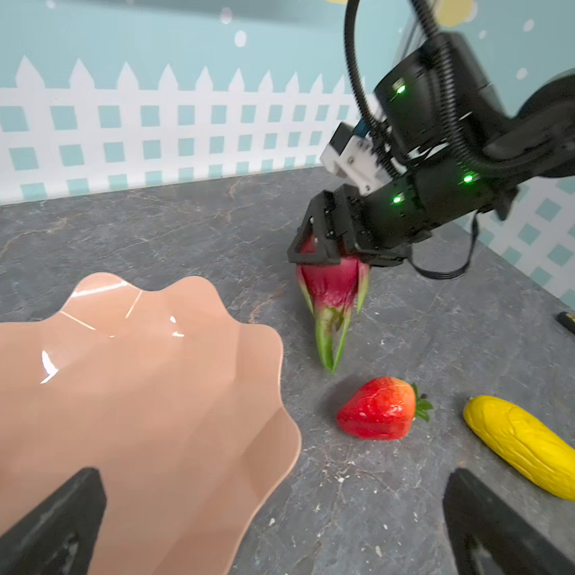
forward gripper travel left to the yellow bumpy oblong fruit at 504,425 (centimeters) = 18.5
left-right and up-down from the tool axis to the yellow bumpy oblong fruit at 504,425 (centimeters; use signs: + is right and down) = [23.5, 17.2]
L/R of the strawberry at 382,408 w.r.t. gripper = right
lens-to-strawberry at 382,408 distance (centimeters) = 30.7
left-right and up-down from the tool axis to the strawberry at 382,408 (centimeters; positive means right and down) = [10.4, 13.5]
